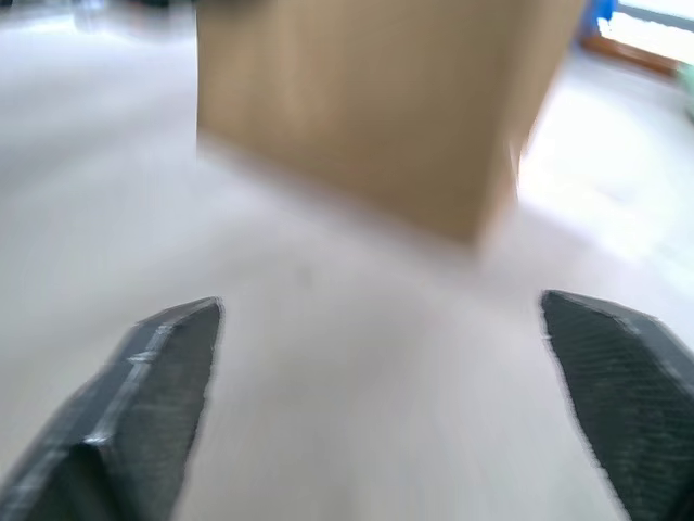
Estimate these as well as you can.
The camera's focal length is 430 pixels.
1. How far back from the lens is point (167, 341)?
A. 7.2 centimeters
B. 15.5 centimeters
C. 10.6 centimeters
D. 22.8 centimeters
A. 7.2 centimeters
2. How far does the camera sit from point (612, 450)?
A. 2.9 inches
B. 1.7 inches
A. 2.9 inches
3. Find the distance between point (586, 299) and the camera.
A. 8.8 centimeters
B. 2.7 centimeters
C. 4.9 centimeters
A. 8.8 centimeters
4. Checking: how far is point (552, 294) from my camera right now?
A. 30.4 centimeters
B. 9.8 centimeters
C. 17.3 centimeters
B. 9.8 centimeters
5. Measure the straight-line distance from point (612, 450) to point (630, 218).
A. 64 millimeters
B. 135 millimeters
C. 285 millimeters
C. 285 millimeters
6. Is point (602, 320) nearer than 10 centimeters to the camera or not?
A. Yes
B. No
A. Yes
